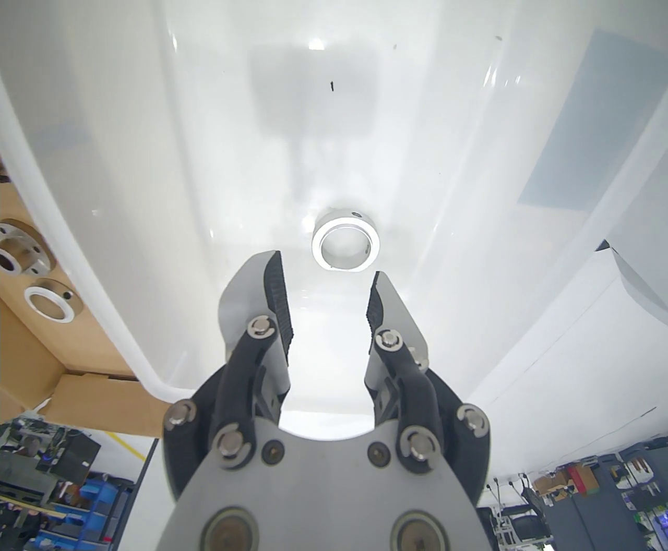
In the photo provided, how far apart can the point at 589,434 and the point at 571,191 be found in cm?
407.7

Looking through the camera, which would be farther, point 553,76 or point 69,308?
point 69,308

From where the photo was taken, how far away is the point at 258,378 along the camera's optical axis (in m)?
0.076

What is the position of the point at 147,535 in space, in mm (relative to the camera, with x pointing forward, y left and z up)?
(513, 414, -595)

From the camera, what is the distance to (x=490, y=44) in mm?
118

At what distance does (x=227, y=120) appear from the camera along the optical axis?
0.461 ft

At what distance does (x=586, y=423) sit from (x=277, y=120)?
382.0 cm

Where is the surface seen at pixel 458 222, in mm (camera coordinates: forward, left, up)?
(183, -98, 42)

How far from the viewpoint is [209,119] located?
14.0cm

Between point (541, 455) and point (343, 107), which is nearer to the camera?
point (343, 107)

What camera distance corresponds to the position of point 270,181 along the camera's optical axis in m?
0.162

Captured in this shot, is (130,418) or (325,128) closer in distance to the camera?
(325,128)

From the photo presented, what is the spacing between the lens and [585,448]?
2785 millimetres

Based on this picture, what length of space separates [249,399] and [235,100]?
0.151 meters

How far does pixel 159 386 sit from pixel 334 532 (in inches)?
5.65

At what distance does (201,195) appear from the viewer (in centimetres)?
16.9

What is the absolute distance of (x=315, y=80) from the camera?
0.424ft
